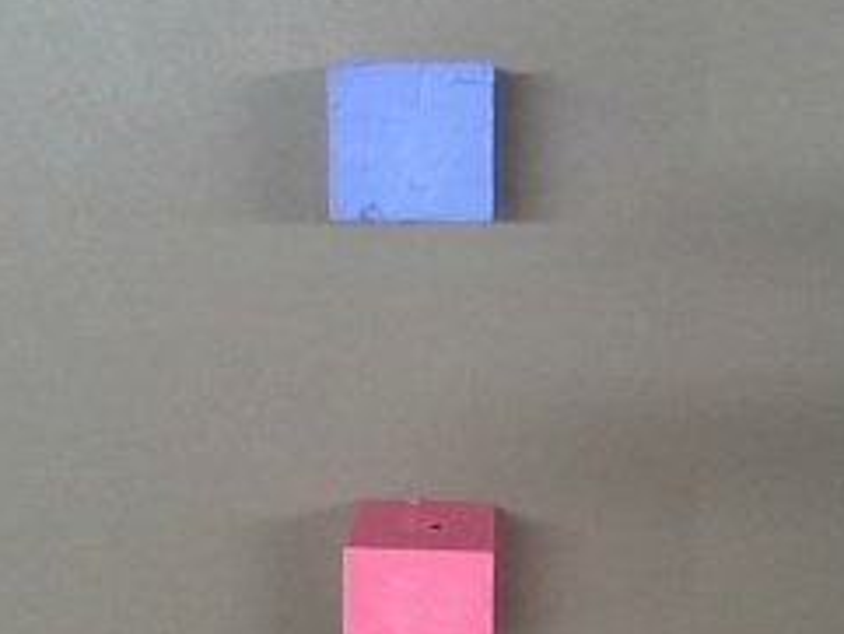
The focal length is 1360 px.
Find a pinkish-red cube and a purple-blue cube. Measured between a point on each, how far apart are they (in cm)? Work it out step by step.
Pinkish-red cube: at (418, 555), depth ≈ 53.6 cm
Purple-blue cube: at (411, 120), depth ≈ 50.5 cm
Gap across the image ≈ 16.6 cm
Depth gap = 53.6 − 50.5 = 3.1 cm
Straight-line distance = √(gap across the image² + depth gap²) = √(16.6² + 3.1²) = 16.9 cm
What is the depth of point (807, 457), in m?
0.58
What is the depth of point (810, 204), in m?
0.56
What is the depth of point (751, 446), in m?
0.58
